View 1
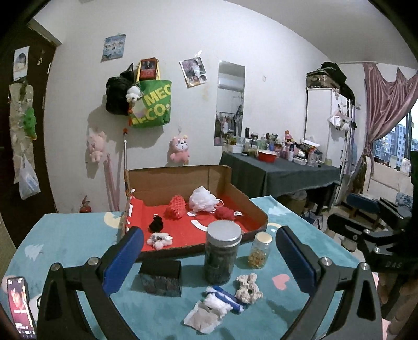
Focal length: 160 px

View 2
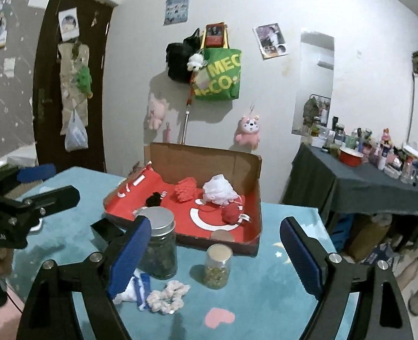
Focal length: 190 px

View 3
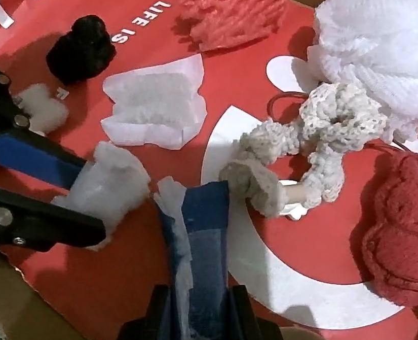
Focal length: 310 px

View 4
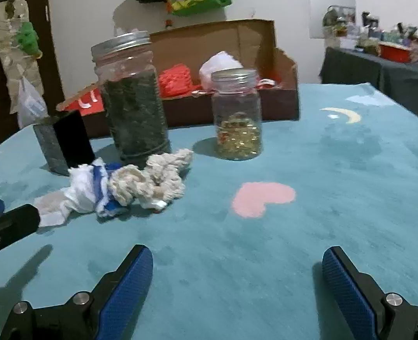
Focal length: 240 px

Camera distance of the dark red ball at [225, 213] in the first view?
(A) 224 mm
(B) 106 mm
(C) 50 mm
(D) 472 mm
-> D
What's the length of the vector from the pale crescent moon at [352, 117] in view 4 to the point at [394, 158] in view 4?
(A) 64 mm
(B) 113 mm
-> B
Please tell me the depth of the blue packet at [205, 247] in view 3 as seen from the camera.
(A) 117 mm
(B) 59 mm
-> A
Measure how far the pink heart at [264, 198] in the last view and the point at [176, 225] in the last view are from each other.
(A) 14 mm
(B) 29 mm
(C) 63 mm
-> C
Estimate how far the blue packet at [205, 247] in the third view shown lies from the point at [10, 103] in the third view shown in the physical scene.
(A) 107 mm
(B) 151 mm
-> A
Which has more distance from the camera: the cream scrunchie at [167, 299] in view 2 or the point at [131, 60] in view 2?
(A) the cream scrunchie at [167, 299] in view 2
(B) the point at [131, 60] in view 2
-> B
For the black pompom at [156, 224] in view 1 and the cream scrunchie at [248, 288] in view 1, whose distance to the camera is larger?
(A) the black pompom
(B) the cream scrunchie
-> A
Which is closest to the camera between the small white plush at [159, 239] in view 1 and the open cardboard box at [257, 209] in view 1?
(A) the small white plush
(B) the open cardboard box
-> A
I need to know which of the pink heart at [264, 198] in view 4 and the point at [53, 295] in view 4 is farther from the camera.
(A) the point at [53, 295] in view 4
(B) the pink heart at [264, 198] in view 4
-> B
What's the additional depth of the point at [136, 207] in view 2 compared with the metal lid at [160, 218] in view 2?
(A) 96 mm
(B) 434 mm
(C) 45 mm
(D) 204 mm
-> D
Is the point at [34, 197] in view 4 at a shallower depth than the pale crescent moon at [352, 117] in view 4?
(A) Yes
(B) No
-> A
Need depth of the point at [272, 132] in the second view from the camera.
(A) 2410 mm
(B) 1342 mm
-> B
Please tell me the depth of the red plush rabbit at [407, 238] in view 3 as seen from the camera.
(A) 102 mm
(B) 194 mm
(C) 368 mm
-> A
